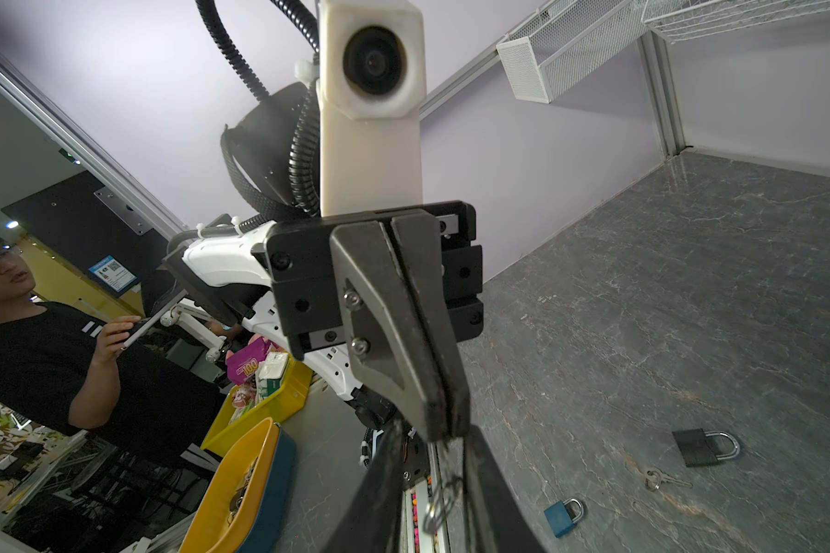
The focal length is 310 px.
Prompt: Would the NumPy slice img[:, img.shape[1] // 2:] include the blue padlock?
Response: Yes.

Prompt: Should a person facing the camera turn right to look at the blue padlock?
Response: No.

